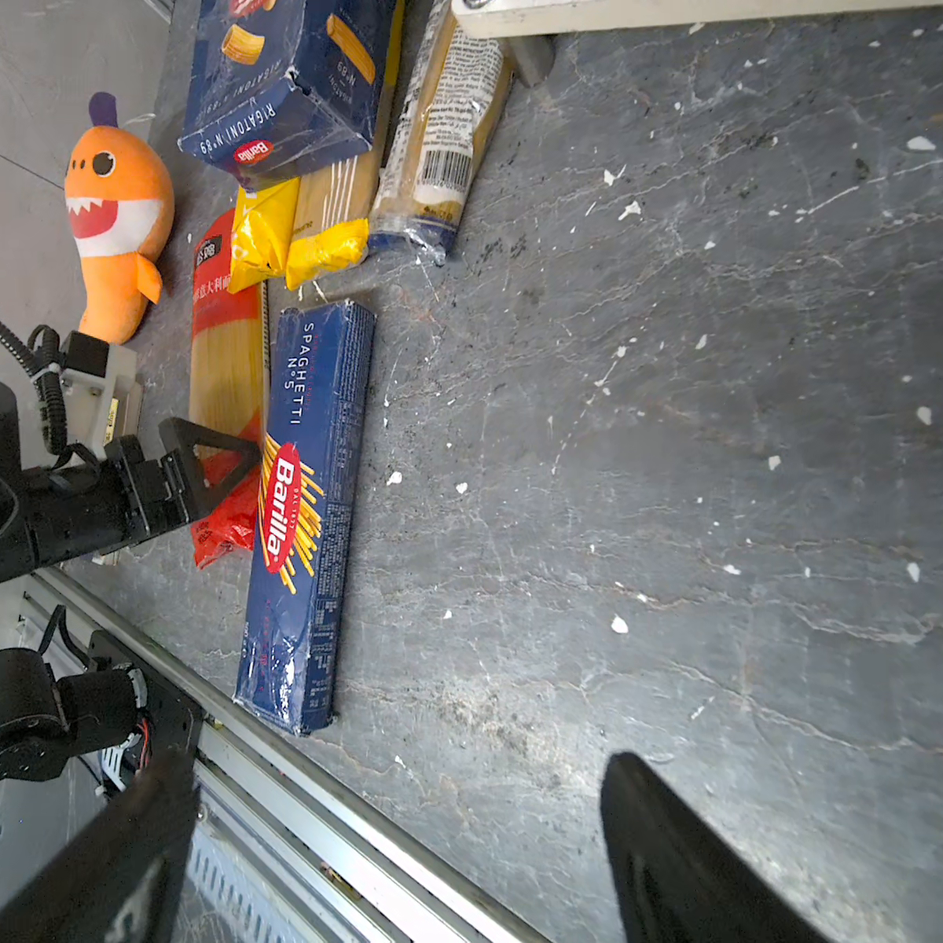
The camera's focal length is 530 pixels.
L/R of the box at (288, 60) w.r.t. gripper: Left.
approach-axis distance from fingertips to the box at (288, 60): 31.7 centimeters.
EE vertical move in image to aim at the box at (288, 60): Up.
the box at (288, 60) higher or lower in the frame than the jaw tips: Higher.
